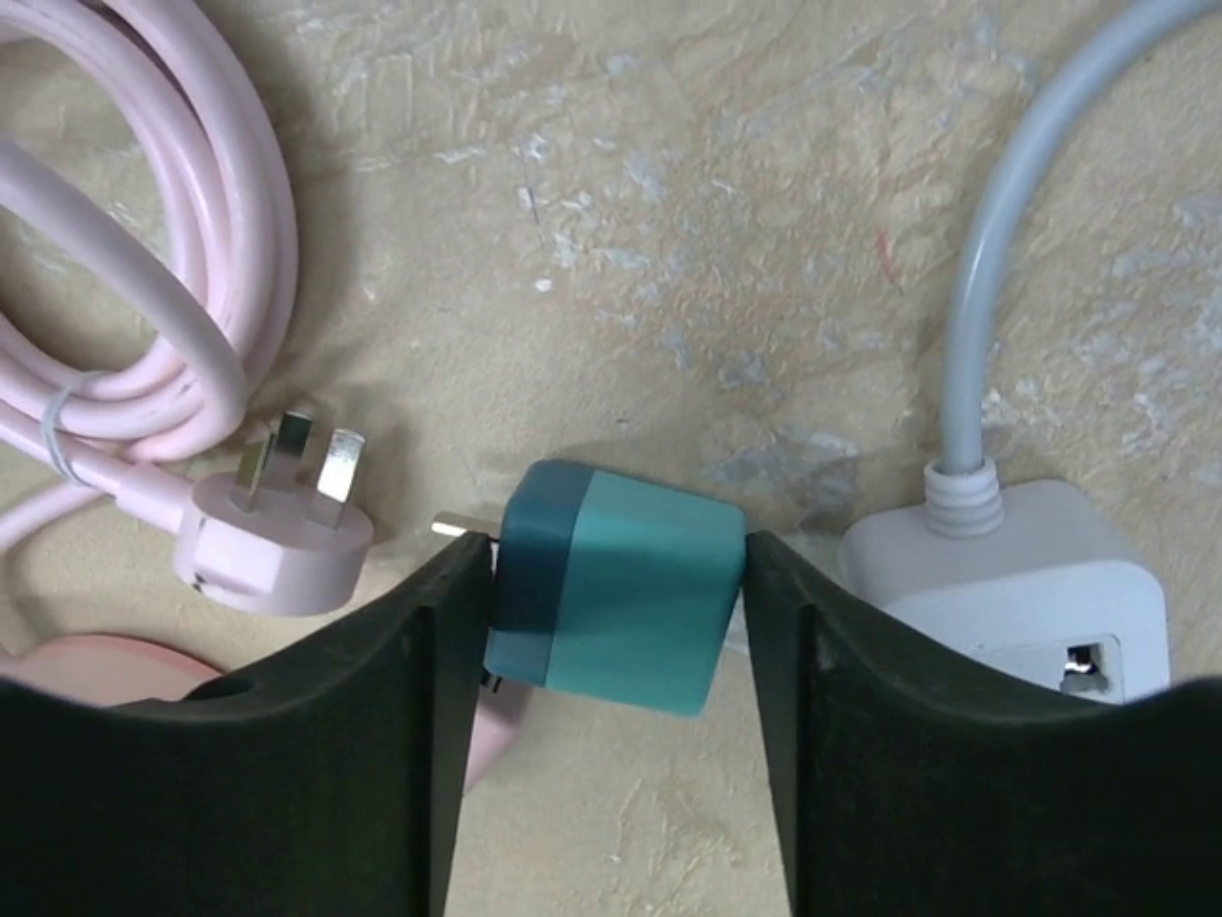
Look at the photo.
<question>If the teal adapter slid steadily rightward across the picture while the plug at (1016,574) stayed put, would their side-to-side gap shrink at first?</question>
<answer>yes</answer>
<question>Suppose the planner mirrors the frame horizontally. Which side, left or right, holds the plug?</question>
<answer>left</answer>
